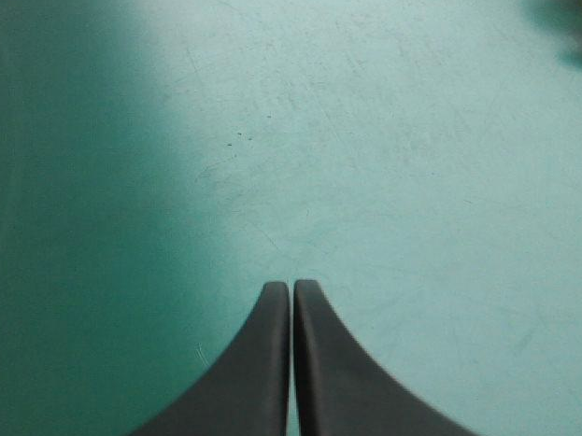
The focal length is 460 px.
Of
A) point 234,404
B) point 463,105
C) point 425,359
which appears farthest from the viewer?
point 463,105

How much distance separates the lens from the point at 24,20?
46.6 centimetres

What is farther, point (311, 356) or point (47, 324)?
point (47, 324)

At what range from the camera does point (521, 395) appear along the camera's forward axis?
0.259 metres

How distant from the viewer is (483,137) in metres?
0.359

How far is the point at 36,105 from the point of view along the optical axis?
395mm

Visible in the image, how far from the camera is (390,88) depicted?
1.289ft

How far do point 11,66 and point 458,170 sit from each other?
0.406 meters

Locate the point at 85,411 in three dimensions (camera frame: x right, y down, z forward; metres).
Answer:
(-0.113, 0.106, 0.261)

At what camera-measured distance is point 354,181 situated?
0.340m

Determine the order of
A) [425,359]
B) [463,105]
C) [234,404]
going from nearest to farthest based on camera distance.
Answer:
[234,404]
[425,359]
[463,105]

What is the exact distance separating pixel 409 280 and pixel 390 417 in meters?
0.241

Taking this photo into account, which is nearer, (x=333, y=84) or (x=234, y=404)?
(x=234, y=404)

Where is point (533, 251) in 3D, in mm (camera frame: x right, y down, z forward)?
(157, 21, 305)

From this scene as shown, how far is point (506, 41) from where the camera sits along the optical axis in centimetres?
42.2

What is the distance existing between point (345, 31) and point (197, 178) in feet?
0.707

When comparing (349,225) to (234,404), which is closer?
(234,404)

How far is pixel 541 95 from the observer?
1.252ft

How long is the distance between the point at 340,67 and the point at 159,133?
0.170 meters

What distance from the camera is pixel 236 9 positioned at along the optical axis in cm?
46.4

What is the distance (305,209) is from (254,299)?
0.075 metres

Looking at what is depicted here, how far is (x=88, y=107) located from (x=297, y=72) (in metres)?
0.184

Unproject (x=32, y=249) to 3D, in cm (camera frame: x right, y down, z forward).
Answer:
(-17.6, 2.1, 31.8)
